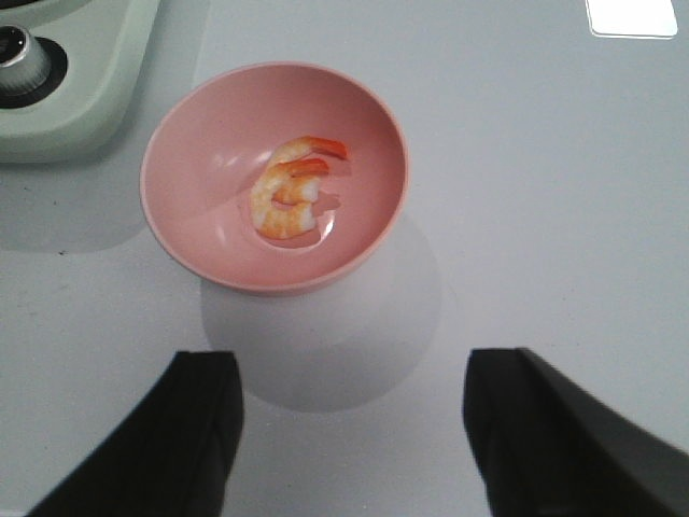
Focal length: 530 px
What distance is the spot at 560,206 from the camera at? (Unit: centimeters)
33 cm, roughly.
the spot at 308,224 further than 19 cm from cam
Yes.
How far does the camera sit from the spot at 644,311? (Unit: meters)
0.30 m, roughly.
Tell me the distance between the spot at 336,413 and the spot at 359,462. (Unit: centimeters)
Approximately 3 cm.
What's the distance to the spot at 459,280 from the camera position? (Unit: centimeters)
31 cm from the camera.
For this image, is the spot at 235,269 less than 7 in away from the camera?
No.
